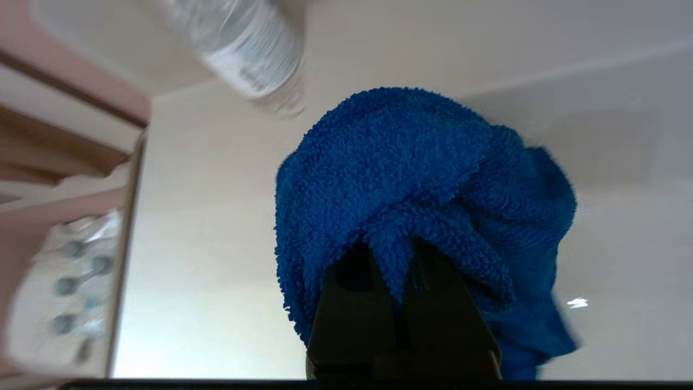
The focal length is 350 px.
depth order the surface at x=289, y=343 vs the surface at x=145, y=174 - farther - the surface at x=145, y=174
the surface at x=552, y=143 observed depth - 0.24 meters
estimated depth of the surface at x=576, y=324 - 0.24 meters
